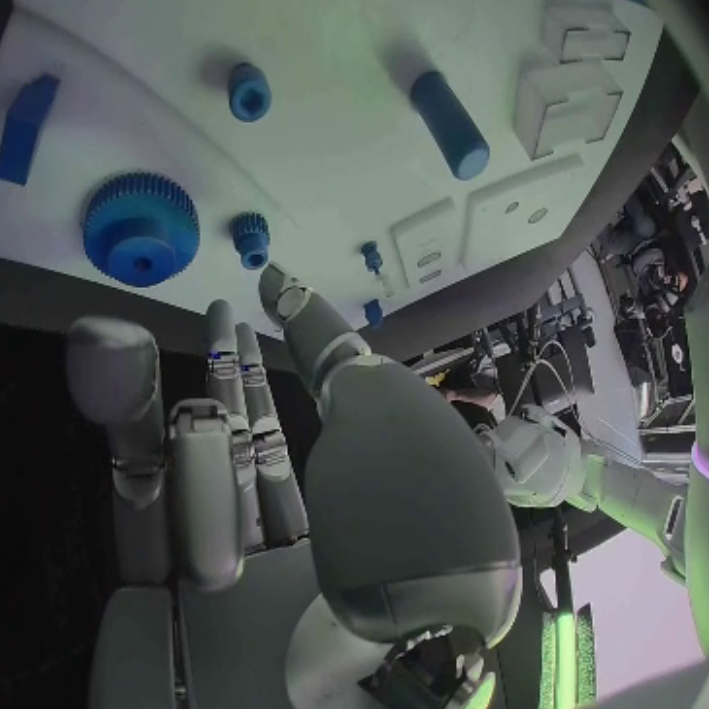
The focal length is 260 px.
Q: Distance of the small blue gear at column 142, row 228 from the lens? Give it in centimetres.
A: 8.9
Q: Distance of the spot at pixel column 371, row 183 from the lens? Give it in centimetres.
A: 14.5
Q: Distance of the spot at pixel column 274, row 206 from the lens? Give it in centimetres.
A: 13.6
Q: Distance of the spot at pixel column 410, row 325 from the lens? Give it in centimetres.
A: 45.4
